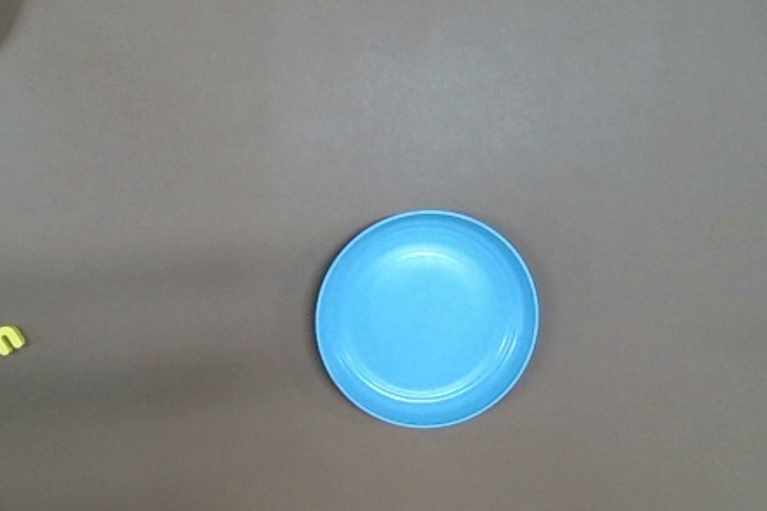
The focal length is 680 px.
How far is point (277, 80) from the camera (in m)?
0.581
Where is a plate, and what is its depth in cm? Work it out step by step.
Location: (426, 303)
Edge pixels: (315, 319), (538, 319)
Size in pixels = 538 - 315 = 223 px
Physical size ≈ 19.8 cm
Distance = focal length * physical size / size in pixels = 680 * 19.8 / 223 = 60.4 cm
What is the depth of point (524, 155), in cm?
59.5
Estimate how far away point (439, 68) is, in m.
0.581
